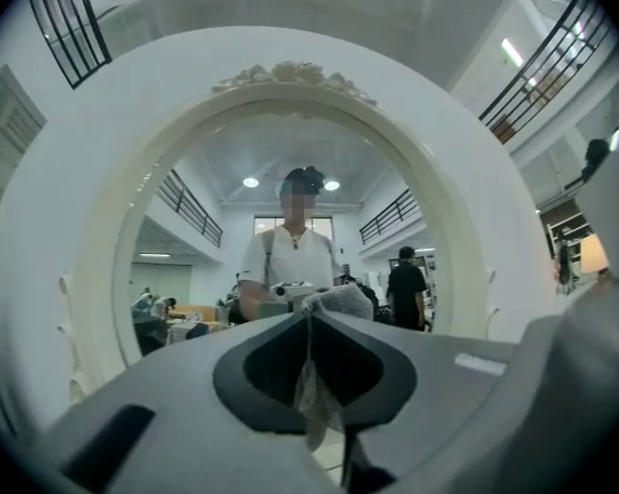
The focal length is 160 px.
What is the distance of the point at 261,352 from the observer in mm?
68

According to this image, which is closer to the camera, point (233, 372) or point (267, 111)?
point (233, 372)

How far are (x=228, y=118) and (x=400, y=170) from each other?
33.2 centimetres

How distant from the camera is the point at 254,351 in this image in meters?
0.065

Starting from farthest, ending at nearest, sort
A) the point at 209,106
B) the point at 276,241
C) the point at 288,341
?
the point at 276,241
the point at 209,106
the point at 288,341

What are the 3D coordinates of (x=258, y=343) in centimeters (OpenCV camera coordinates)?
(-2.4, 4.7, 7.2)

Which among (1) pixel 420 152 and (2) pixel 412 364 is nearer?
(2) pixel 412 364

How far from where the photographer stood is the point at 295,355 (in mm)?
96

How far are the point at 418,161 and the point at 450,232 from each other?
0.425ft

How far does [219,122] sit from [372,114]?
281mm

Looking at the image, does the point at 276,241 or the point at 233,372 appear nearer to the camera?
the point at 233,372

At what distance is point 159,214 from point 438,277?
3.798 m

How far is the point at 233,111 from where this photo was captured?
8.73 inches

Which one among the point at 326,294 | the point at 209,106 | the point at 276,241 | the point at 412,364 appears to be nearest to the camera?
the point at 412,364

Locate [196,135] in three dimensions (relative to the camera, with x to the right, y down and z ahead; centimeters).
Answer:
(-18.8, -18.4, 20.2)

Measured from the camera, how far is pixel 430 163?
0.216 metres

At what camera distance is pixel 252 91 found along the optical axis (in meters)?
0.208

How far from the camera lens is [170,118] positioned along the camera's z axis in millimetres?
154

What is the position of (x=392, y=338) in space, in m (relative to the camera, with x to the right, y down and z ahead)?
(0.040, 0.045, 0.070)

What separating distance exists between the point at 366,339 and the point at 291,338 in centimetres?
4.4

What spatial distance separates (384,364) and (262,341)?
0.056m

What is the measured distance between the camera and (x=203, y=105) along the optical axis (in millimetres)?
177

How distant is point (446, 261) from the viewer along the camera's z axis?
210 mm
